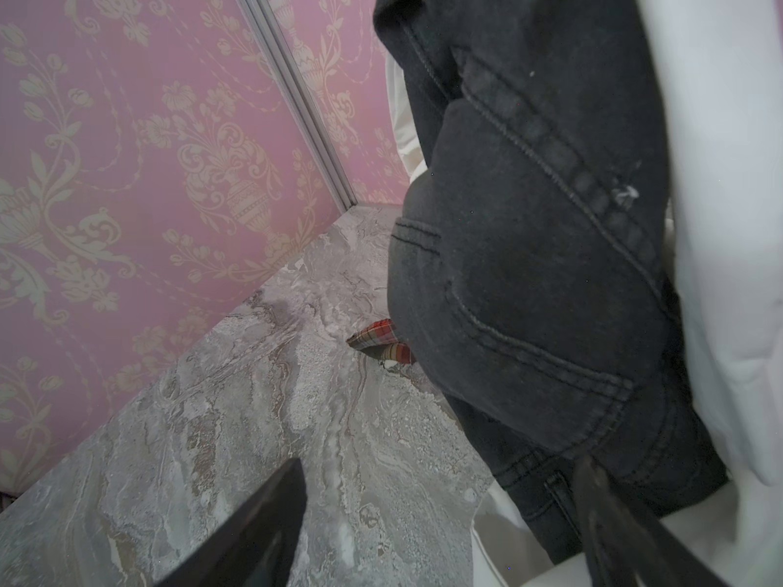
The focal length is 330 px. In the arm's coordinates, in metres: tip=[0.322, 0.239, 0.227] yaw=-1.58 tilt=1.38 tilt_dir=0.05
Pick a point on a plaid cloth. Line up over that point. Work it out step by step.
Plaid cloth: at (377, 341)
Spot straight below the gripper: below the image
Offset right in the image ≈ -0.119 m
Offset up in the image ≈ 0.236 m
Image right, in the arm's axes = (cos(yaw), sin(yaw)) = (cos(-1.58), sin(-1.58)) = (-0.009, -1.000)
Image up, in the arm's axes = (-sin(yaw), cos(yaw)) = (1.000, -0.009)
Move = offset right × image right + offset up × image up = -0.119 × (-0.009, -1.000) + 0.236 × (1.000, -0.009) = (0.237, 0.117) m
Goal = tip + move = (0.322, 0.239) + (0.237, 0.117) = (0.559, 0.356) m
Distance to move = √(0.237² + 0.117²) = 0.264 m
Already lined up (within 0.02 m)? 0.264 ≥ 0.02, so no
